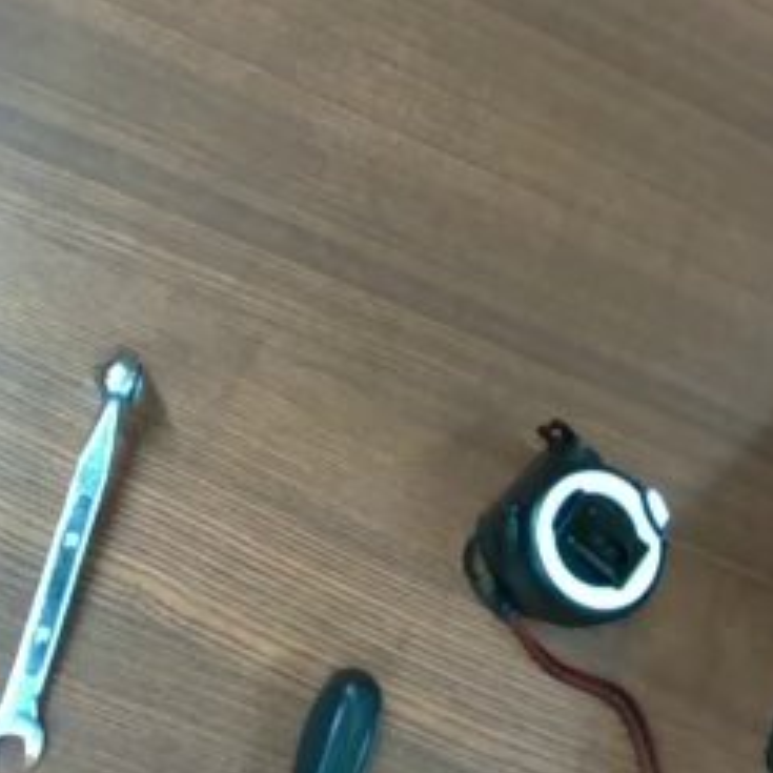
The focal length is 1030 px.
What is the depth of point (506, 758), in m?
0.339
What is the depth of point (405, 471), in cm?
35.8
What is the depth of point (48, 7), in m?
0.376
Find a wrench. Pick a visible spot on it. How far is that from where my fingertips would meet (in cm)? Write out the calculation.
Where the fingertips would meet: at (286, 703), depth ≈ 9.5 cm
Wrench: at (14, 720), depth ≈ 30.4 cm
Forward = object depth - fingertip depth = 30.4 - 9.5 = 20.9 cm
Right of the fingertips ≈ -8.3 cm
Down from the fingertips ≈ 7.9 cm
Total distance = sqrt(forward^2 + right^2 + down^2) = sqrt(20.9^2 + (-8.3)^2 + 7.9^2) = 23.8 cm
